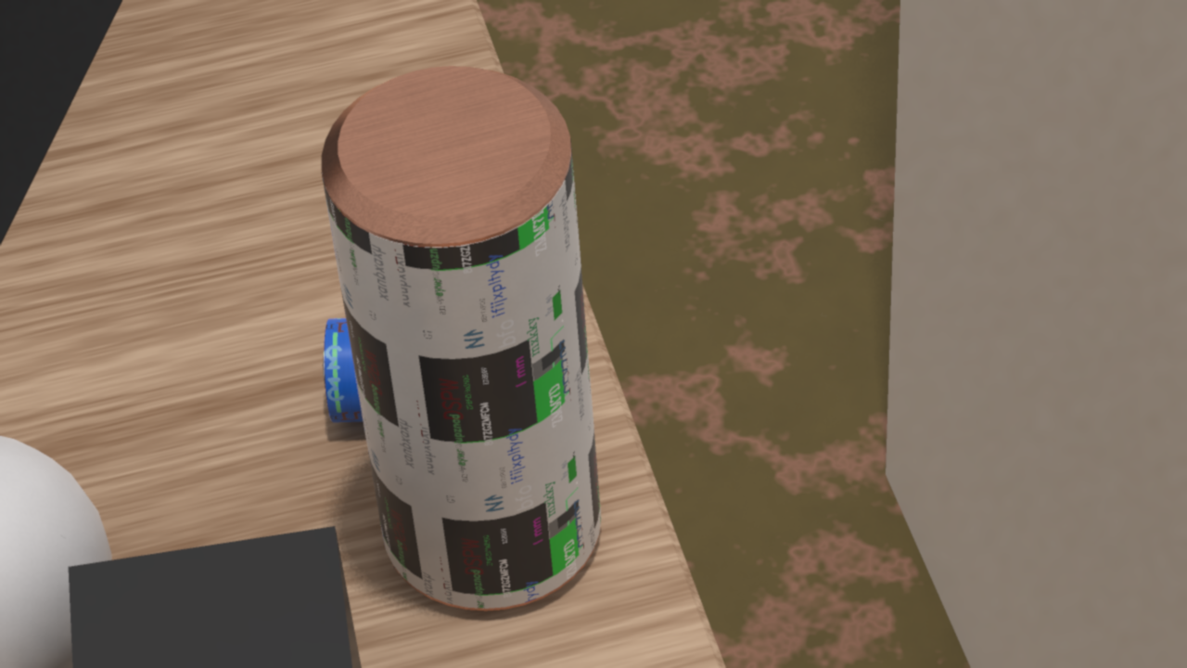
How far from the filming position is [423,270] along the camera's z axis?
0.628 m

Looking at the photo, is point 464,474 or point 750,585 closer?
point 464,474

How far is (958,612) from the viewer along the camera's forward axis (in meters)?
1.742

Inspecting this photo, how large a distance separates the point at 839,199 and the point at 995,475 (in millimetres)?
442

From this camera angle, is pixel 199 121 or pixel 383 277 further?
pixel 199 121

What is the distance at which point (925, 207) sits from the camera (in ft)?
5.261

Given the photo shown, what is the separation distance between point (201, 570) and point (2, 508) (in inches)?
1.96

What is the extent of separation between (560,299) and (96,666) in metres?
0.125

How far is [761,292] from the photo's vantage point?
194.8 centimetres

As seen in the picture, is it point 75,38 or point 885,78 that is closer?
point 75,38

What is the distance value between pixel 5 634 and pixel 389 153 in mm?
138

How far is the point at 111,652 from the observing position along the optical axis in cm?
63.9

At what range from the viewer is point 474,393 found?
25.85 inches

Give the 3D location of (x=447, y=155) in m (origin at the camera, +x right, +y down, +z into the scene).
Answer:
(-0.031, -0.037, 0.633)

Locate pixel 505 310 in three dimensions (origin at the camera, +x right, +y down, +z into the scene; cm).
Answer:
(-1.9, -0.5, 64.0)

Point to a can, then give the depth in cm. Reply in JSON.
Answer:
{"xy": [467, 331], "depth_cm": 64.2}

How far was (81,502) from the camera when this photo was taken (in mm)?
687

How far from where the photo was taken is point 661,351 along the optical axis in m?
1.919
